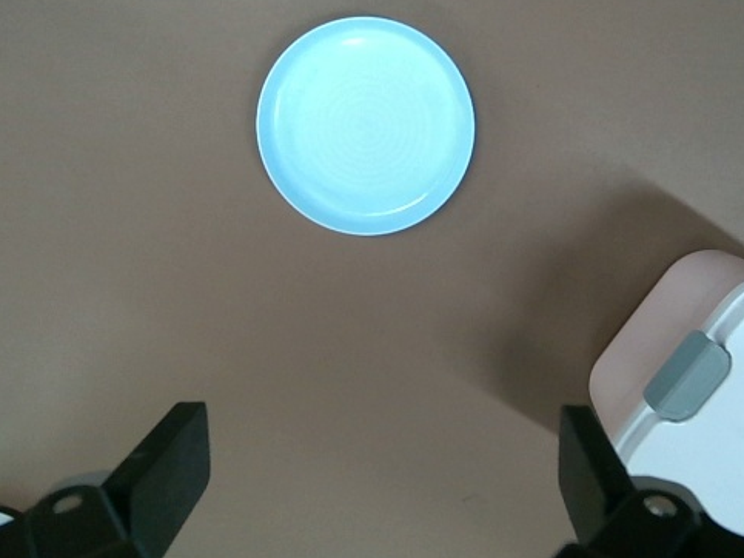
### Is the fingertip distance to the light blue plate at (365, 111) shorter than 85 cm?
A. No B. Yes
B. Yes

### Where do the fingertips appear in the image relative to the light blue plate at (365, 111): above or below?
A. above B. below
B. below

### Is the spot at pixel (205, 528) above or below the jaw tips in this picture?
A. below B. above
A. below

